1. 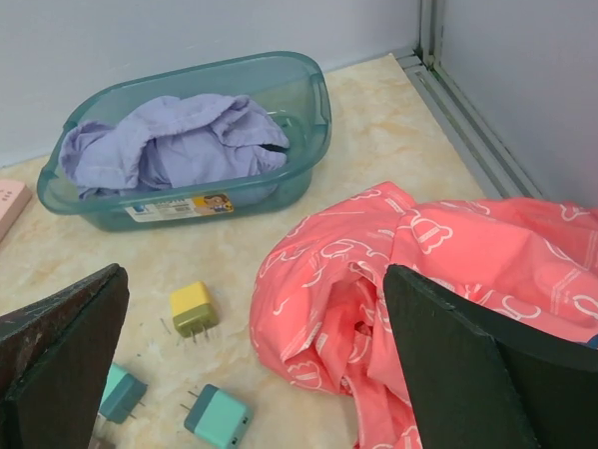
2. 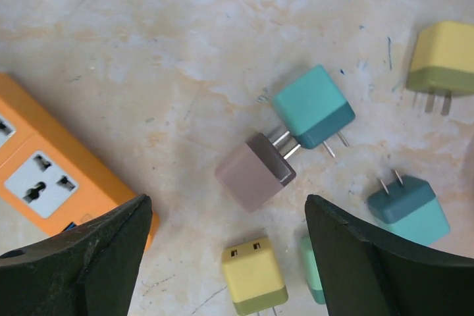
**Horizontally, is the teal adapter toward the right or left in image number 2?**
Right.

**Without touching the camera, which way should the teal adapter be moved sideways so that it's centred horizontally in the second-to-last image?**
Right.

